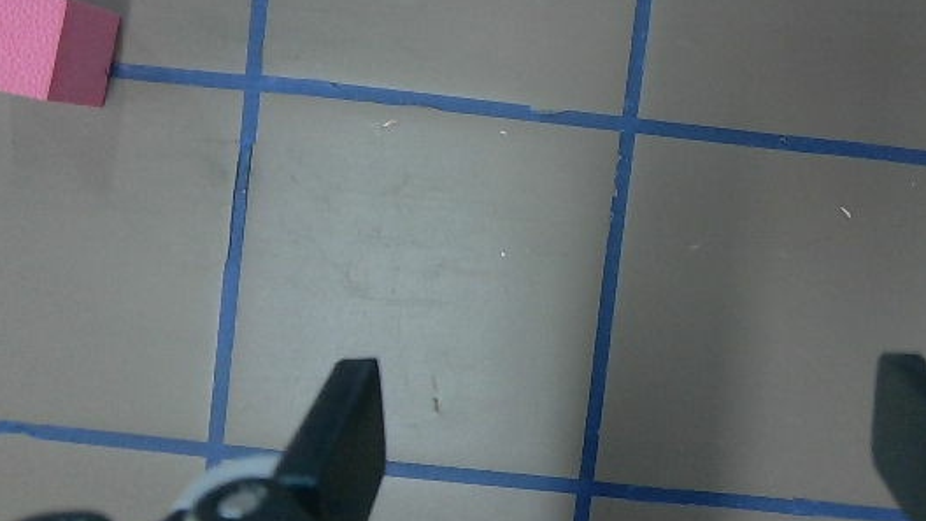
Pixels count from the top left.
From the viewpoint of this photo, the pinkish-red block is 45.5 cm away.
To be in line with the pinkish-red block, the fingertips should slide 30.4 cm to the left.
